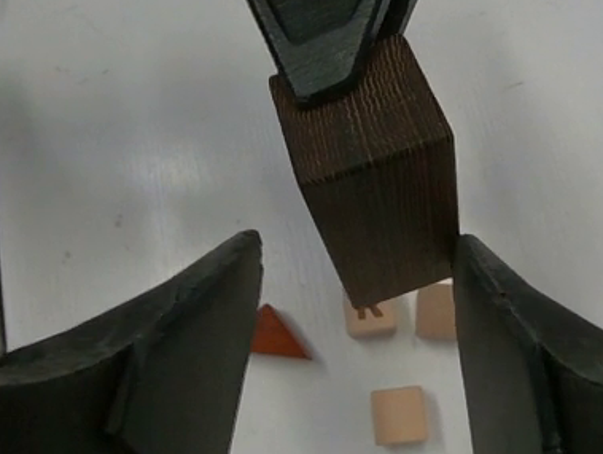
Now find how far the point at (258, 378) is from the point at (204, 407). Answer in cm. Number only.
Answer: 30.3
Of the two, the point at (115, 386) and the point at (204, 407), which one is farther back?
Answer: point at (204, 407)
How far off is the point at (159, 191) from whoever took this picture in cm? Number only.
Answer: 45.1
